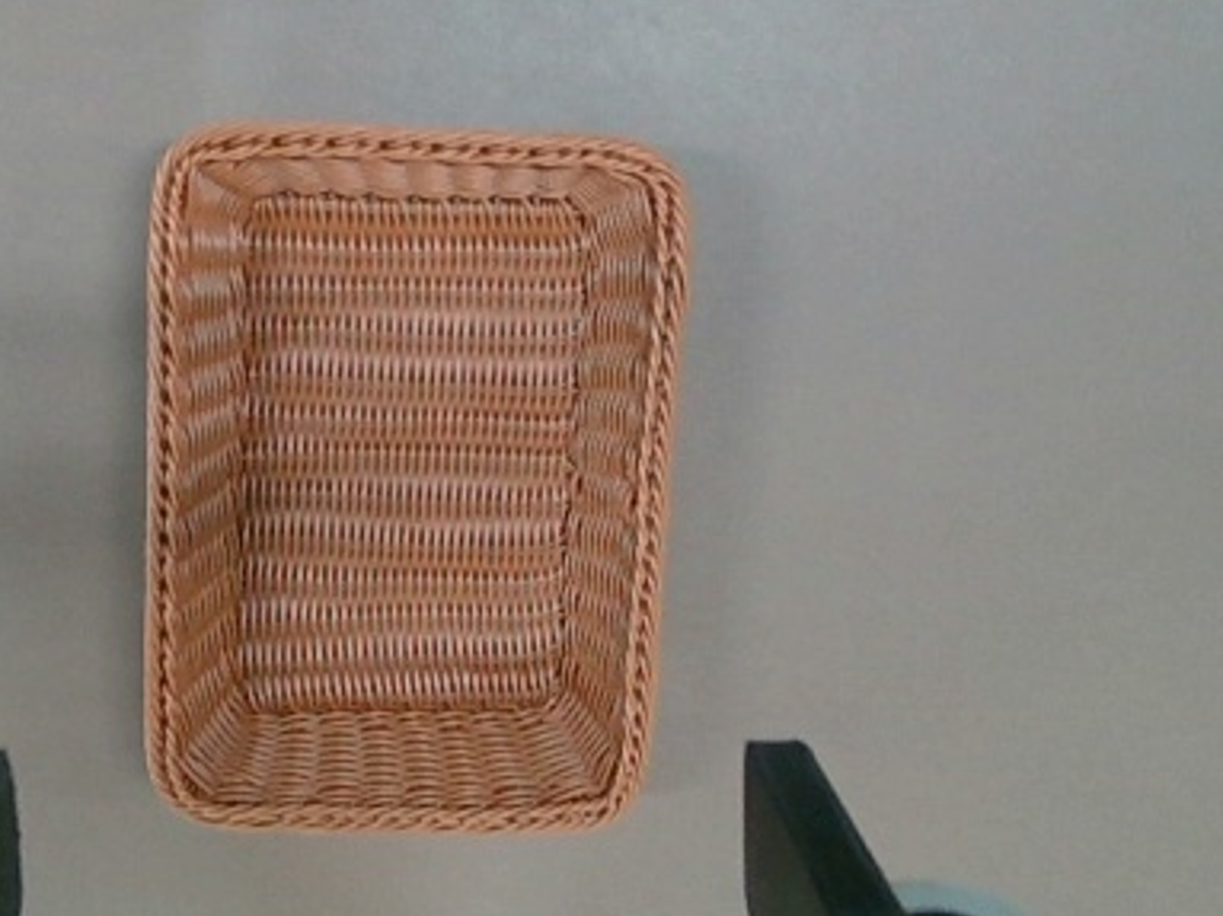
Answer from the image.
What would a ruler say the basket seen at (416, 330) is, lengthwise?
13 in.
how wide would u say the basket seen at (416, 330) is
10 in.
